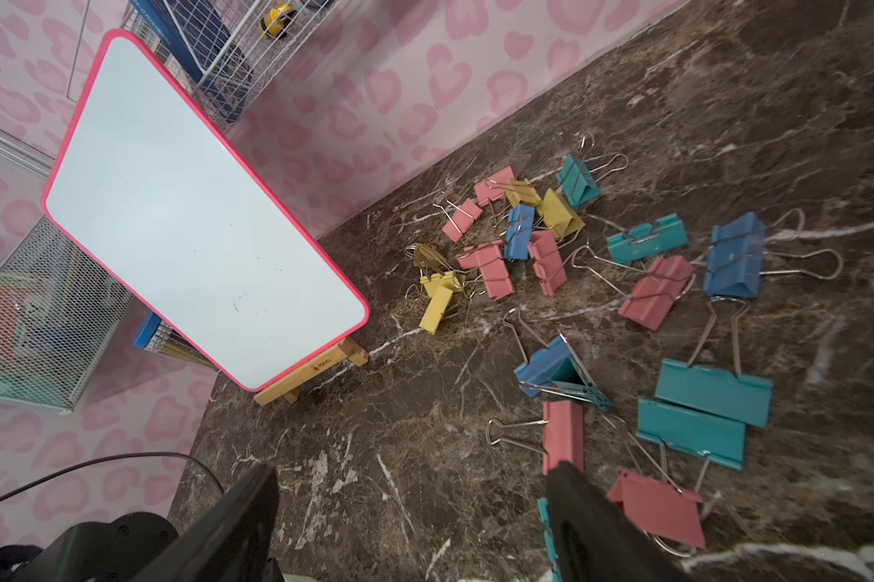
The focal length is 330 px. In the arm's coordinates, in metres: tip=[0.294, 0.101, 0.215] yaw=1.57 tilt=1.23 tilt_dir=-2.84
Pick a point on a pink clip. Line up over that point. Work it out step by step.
Pink clip: at (660, 511)
Going straight down, the gripper lands at: (606, 534)
Error right in the picture ≈ 0.038 m
Error up in the picture ≈ 0.008 m
Picture right, in the arm's axes = (cos(yaw), sin(yaw)) = (cos(1.57), sin(1.57)) = (0.001, 1.000)
Picture up, in the arm's axes = (-sin(yaw), cos(yaw)) = (-1.000, 0.001)
Move = error right * picture right + error up * picture up = 0.038 * (0.001, 1.000) + 0.008 * (-1.000, 0.001) = (-0.008, 0.038) m
New position = tip + move = (0.294, 0.101) + (-0.008, 0.038) = (0.286, 0.139) m
Distance to move = sqrt((-0.008)^2 + 0.038^2) = 0.039 m
Lined up already (within 0.02 m)? 0.039 >= 0.02, so no
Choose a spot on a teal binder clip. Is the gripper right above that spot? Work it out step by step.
Teal binder clip: at (653, 237)
Going straight down, the gripper lands at: (606, 534)
Error right in the picture ≈ 0.100 m
Error up in the picture ≈ 0.177 m
Picture right, in the arm's axes = (cos(yaw), sin(yaw)) = (cos(1.57), sin(1.57)) = (0.001, 1.000)
Picture up, in the arm's axes = (-sin(yaw), cos(yaw)) = (-1.000, 0.001)
Move = error right * picture right + error up * picture up = 0.100 * (0.001, 1.000) + 0.177 * (-1.000, 0.001) = (-0.177, 0.100) m
New position = tip + move = (0.294, 0.101) + (-0.177, 0.100) = (0.117, 0.201) m
Distance to move = sqrt((-0.177)^2 + 0.100^2) = 0.203 m
Lined up (within 0.02 m)? 0.203 >= 0.02, so no
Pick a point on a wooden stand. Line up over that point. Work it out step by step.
Wooden stand: at (349, 351)
Going straight down, the gripper lands at: (606, 534)
Error right in the picture ≈ -0.229 m
Error up in the picture ≈ 0.184 m
Picture right, in the arm's axes = (cos(yaw), sin(yaw)) = (cos(1.57), sin(1.57)) = (0.001, 1.000)
Picture up, in the arm's axes = (-sin(yaw), cos(yaw)) = (-1.000, 0.001)
Move = error right * picture right + error up * picture up = -0.229 * (0.001, 1.000) + 0.184 * (-1.000, 0.001) = (-0.184, -0.229) m
New position = tip + move = (0.294, 0.101) + (-0.184, -0.229) = (0.110, -0.128) m
Distance to move = sqrt((-0.184)^2 + (-0.229)^2) = 0.294 m
Lined up already (within 0.02 m)? 0.294 >= 0.02, so no
